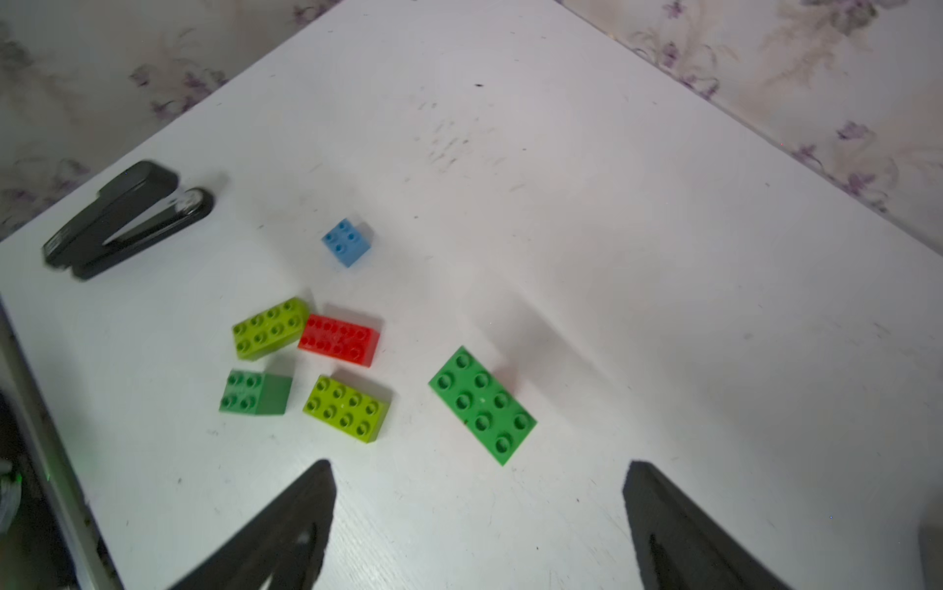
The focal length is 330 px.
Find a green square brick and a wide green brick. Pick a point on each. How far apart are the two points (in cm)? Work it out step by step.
Green square brick: at (492, 414), depth ≈ 20.2 cm
Wide green brick: at (273, 328), depth ≈ 30.5 cm
Difference in the image plane ≈ 20.1 cm
Depth difference = 30.5 − 20.2 = 10.3 cm
Straight-line distance = √(difference in the image plane² + depth difference²) = √(20.1² + 10.3²) = 22.6 cm
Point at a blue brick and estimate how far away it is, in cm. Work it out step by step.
Location: (345, 240)
Edges: (333, 228), (359, 257)
Size in pixels = √((359 − 333)² + (257 − 228)²) = 39 px
Real size ≈ 3.8 cm
Depth = focal length × real size ÷ size in pixels = 330 × 3.8 ÷ 39 = 32.2 cm
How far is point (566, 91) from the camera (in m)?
0.398
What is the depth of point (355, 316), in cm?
32.7
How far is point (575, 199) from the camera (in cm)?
35.3
